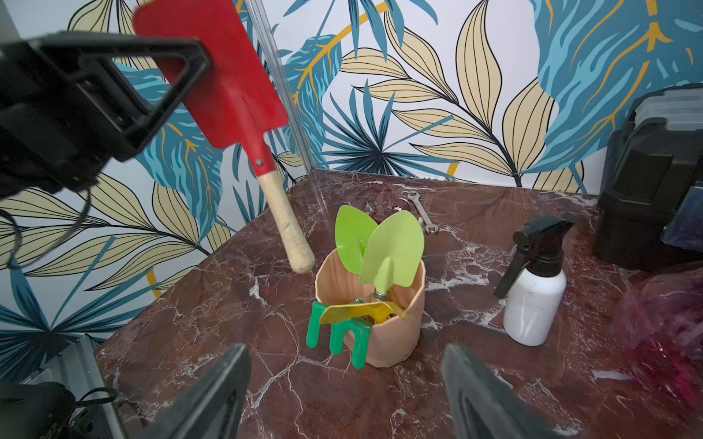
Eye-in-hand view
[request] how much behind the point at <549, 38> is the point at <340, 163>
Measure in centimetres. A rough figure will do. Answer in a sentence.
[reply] The difference in camera distance, the point at <340, 163> minus the point at <549, 38>, is 44 cm.
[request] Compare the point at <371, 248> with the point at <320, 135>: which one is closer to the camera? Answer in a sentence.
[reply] Of the point at <371, 248> and the point at <320, 135>, the one in front from the camera's view is the point at <371, 248>.
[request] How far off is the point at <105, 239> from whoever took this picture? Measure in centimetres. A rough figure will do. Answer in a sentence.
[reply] The z-distance from the camera to the point at <105, 239> is 54 cm.
